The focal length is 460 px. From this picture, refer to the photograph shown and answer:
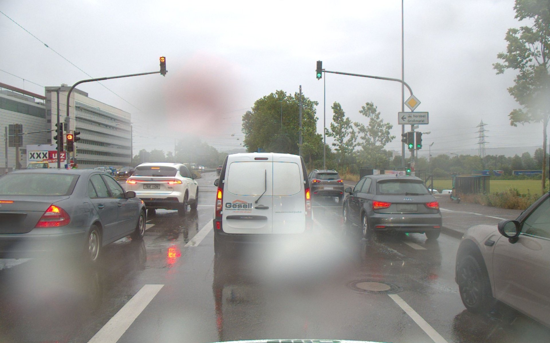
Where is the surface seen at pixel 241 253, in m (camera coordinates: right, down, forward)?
(-0.63, 1.32, 7.59)

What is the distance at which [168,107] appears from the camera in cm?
1415

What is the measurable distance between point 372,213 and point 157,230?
7.11 metres

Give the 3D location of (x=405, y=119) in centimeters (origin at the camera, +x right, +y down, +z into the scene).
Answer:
(631, -237, 2315)

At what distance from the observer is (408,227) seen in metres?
9.69

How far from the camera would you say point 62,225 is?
6.07 m

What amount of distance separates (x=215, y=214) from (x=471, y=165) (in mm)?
18130

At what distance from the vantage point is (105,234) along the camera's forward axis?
7523 millimetres

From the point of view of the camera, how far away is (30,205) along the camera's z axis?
5.99 metres

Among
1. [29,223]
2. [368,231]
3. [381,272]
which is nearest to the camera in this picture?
[29,223]

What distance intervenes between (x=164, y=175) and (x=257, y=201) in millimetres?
7265

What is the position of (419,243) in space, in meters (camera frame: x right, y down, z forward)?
(2.97, 1.53, 9.82)

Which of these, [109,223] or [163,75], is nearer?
[109,223]

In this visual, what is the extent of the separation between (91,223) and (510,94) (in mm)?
16962

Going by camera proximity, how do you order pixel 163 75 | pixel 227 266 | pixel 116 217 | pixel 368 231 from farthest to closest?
pixel 163 75
pixel 368 231
pixel 116 217
pixel 227 266

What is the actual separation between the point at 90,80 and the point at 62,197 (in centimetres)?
1832

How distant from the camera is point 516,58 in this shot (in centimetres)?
1686

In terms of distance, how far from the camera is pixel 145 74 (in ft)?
74.4

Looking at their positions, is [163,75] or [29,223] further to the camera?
[163,75]

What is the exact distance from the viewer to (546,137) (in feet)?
54.8

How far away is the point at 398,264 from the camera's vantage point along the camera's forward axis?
31.3 feet

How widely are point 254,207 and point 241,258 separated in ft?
2.66

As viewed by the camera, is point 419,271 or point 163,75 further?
point 163,75
